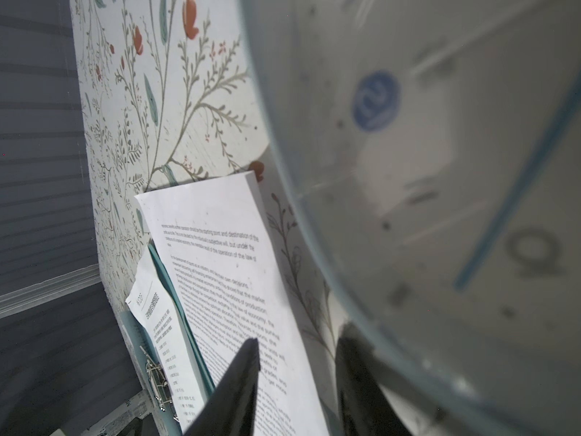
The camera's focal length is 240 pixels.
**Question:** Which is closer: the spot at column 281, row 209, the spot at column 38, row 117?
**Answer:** Of the two, the spot at column 281, row 209 and the spot at column 38, row 117, the one nearest the camera is the spot at column 281, row 209.

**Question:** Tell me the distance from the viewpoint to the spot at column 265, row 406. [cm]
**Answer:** The spot at column 265, row 406 appears at a camera distance of 16.0 cm.

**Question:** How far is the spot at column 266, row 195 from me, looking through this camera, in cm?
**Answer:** Relative to the camera, the spot at column 266, row 195 sits at a depth of 10.5 cm.

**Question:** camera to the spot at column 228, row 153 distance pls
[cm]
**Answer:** The range from the camera to the spot at column 228, row 153 is 11.7 cm.

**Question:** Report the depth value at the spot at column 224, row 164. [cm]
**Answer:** From the lens, the spot at column 224, row 164 is about 12.3 cm away.

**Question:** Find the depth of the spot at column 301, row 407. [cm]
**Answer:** From the lens, the spot at column 301, row 407 is about 12.8 cm away.

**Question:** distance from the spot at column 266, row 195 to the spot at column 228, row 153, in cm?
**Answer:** The Euclidean distance from the spot at column 266, row 195 to the spot at column 228, row 153 measures 3.0 cm.

